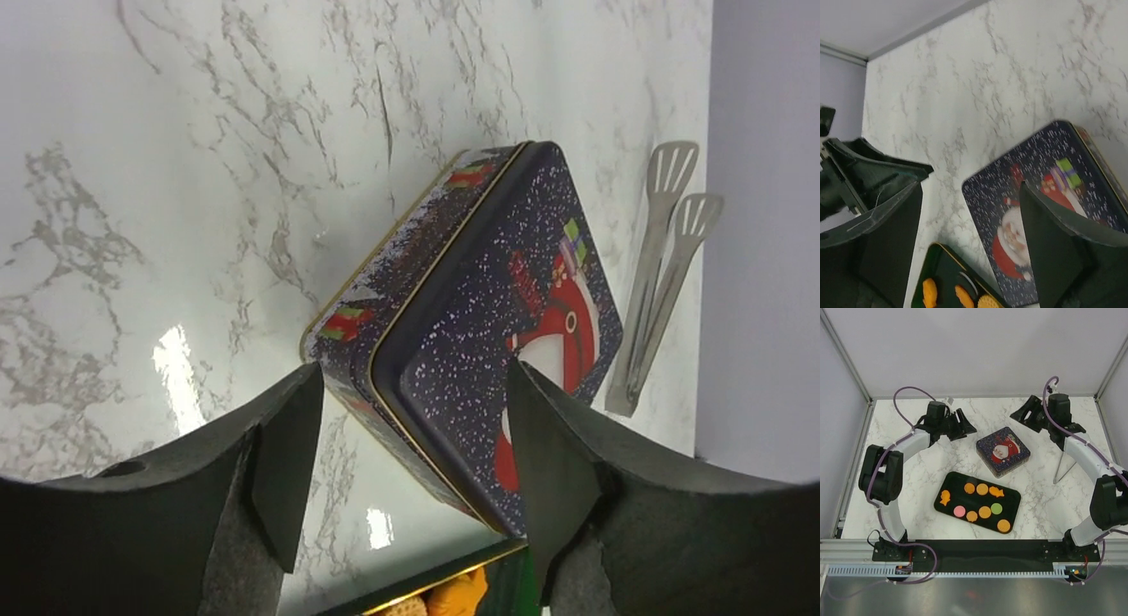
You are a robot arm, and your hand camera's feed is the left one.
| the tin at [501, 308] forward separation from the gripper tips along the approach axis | 3 in |
